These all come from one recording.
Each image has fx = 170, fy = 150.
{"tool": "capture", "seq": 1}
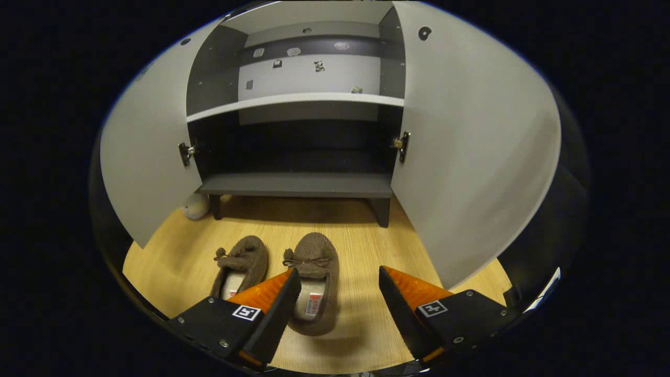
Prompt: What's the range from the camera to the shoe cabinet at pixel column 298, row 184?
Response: 366 mm.

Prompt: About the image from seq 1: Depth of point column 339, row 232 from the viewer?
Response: 409 mm.

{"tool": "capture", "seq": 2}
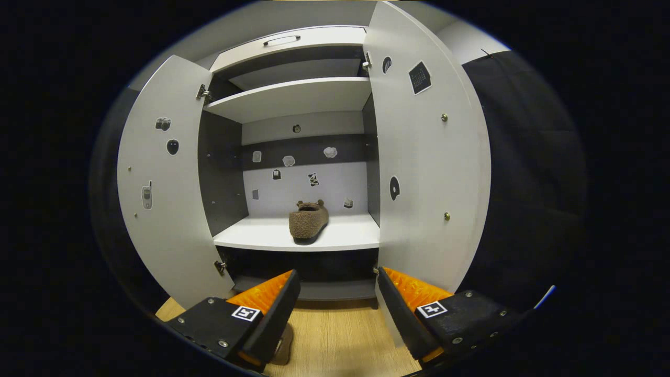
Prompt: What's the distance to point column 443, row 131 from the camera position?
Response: 125 mm.

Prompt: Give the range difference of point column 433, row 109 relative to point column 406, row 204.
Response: -94 mm.

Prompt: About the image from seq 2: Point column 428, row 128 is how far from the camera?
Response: 149 mm.

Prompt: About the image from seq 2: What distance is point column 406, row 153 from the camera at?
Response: 211 mm.

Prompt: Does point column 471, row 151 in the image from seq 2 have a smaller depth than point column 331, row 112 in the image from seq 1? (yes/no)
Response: Yes.

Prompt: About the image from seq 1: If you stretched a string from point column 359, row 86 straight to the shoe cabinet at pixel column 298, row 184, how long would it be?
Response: 483 mm.

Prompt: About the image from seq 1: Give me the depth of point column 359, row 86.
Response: 507 mm.

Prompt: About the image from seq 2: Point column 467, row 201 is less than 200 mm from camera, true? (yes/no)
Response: Yes.

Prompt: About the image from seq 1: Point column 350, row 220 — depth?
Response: 450 mm.

